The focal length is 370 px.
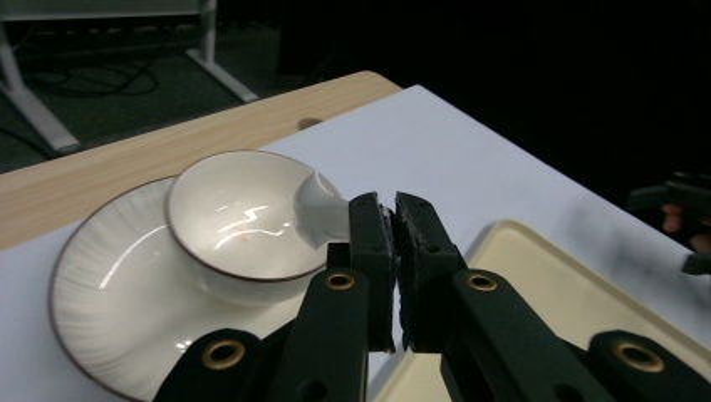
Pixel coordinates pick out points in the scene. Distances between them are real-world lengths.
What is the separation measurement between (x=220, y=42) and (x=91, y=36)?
0.575 m

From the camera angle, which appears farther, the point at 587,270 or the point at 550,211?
the point at 550,211

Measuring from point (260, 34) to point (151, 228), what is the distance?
219.4 centimetres

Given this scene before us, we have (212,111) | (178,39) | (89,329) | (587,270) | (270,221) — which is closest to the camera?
(89,329)

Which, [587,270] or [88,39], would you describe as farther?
[88,39]

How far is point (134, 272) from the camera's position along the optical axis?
0.809 feet

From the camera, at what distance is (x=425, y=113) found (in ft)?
1.916

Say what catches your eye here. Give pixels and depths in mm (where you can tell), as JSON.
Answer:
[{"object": "white bowl", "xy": [235, 220], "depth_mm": 281}, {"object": "tray", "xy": [544, 277], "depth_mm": 382}, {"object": "white spoon", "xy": [321, 216]}, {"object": "white saucer", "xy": [91, 285], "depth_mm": 225}]

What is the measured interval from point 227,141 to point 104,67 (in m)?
1.520

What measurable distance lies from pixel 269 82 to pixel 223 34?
518 mm

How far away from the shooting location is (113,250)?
9.71 inches

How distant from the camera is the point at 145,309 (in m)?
0.233

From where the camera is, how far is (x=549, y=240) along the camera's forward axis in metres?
0.437

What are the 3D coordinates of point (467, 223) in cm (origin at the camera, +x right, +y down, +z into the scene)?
(12.7, 2.5, 41.5)

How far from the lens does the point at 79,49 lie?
1563 millimetres

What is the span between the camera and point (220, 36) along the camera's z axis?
2002mm

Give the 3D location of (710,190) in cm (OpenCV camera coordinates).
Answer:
(37.6, -1.2, 38.4)

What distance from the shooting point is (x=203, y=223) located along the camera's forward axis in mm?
257
